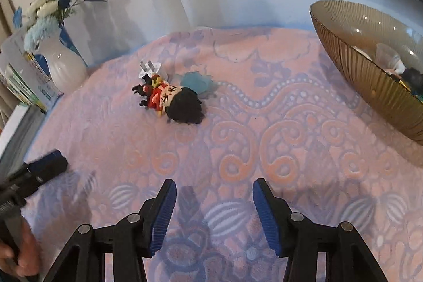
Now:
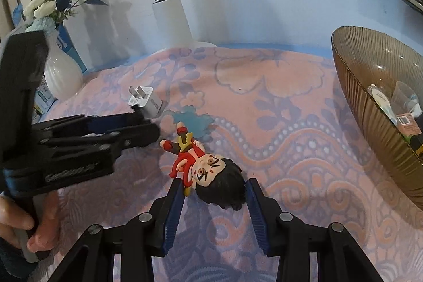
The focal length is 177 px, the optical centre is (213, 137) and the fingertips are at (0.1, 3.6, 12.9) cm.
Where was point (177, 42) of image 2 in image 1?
[176, 29]
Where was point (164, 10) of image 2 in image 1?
[163, 0]
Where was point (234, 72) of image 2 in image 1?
[230, 46]
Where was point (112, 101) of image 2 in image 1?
[120, 84]
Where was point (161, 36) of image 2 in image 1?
[162, 23]
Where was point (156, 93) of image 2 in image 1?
[164, 67]
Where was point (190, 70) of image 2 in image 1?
[191, 48]
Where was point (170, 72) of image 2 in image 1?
[173, 52]
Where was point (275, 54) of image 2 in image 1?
[265, 31]
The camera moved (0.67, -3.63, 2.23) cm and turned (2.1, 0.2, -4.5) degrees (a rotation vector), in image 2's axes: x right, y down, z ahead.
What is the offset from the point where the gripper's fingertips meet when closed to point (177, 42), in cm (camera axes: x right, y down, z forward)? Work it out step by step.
Same point in image 1: (176, 29)
Lens distortion: too large to triangulate
Depth ~ 25.1 cm
Right of the camera ~ -5.7 cm
Down from the camera ~ -15.2 cm
Offset = (right, down, depth) - fingertips = (-5.7, -15.2, 25.1) - (0.1, 3.6, 12.9) = (-5.8, -18.8, 12.2) cm
Is that point where the fingertips would close? no
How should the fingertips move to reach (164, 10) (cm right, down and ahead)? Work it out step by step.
Same point in image 1: (163, 0)
Lens distortion: too large to triangulate
Depth ~ 20.4 cm
Right of the camera ~ -7.1 cm
Down from the camera ~ -18.7 cm
Offset = (right, down, depth) - fingertips = (-7.1, -18.7, 20.4) - (0.1, 3.6, 12.9) = (-7.2, -22.3, 7.5) cm
Is that point where the fingertips would close? no
